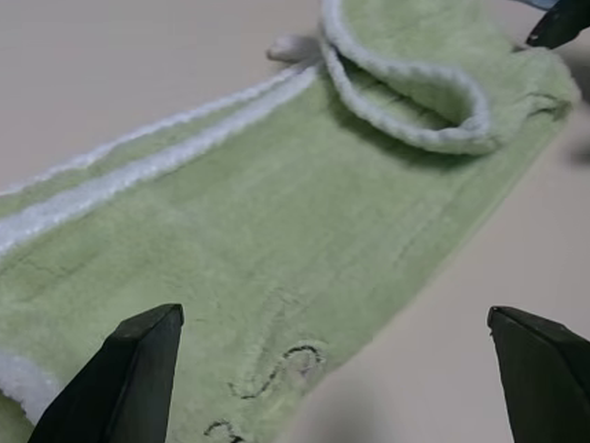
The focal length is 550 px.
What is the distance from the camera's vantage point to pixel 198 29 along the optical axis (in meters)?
0.312

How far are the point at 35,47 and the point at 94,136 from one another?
0.070 meters

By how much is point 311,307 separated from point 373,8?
6.48 inches

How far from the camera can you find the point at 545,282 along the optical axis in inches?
9.83

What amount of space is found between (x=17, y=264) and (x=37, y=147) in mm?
70

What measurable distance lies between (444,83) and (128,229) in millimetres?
155

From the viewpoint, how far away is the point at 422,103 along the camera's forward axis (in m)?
0.266

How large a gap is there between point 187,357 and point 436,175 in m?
0.148

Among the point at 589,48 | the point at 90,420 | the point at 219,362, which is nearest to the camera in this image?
the point at 90,420

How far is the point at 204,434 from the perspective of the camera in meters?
0.165

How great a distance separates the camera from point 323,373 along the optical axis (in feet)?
0.630

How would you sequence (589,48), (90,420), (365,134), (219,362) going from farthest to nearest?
(589,48) > (365,134) > (219,362) > (90,420)

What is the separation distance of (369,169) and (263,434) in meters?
0.131

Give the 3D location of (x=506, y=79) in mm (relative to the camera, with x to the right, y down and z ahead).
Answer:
(112, -75, 295)

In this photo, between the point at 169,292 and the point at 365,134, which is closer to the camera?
the point at 169,292

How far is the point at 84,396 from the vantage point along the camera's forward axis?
0.270 feet

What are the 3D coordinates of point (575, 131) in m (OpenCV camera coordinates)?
(0.174, -0.056, 0.344)

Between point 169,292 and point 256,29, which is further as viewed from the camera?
point 256,29

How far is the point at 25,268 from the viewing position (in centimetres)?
17.8

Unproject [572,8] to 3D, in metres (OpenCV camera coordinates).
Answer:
(0.161, -0.123, 0.326)

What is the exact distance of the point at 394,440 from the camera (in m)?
0.182

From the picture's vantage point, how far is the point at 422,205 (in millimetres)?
248

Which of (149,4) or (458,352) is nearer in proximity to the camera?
(458,352)
